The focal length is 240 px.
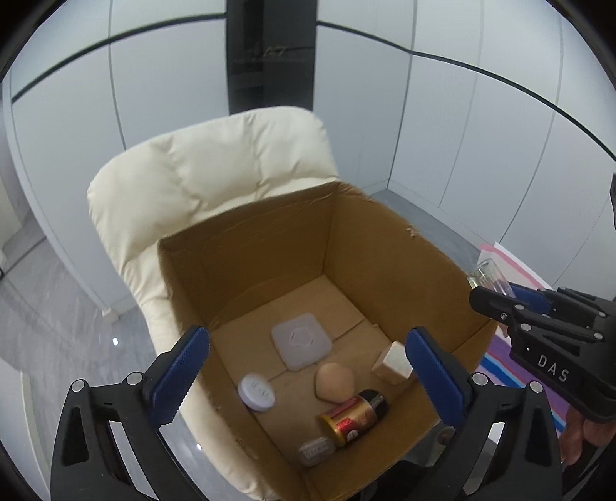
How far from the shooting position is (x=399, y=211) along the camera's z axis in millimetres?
1435

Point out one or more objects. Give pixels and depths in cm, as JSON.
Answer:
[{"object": "compact", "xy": [257, 392], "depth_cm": 28.0}, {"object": "box", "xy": [385, 247], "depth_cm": 32.5}]

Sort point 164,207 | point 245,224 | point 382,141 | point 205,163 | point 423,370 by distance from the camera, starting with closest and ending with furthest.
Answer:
point 423,370, point 245,224, point 164,207, point 205,163, point 382,141

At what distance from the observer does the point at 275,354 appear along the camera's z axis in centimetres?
36.7

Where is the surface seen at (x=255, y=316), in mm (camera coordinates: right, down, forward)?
(-94, 102, 417)

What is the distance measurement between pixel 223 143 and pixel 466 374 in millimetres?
472

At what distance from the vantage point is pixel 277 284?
43.1cm

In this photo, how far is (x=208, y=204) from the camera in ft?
1.359

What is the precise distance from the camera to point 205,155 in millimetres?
377

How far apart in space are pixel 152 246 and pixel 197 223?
144 mm

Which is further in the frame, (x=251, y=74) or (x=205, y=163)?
(x=251, y=74)

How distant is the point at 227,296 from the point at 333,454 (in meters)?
0.299

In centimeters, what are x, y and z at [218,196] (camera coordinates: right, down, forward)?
(-16.9, -12.2, 42.2)

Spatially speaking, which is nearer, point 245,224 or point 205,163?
point 245,224

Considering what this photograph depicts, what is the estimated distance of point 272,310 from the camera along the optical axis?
16.90 inches

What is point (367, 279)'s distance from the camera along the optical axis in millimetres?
389

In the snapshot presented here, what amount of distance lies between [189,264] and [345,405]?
0.282m

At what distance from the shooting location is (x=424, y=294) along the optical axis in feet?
0.963
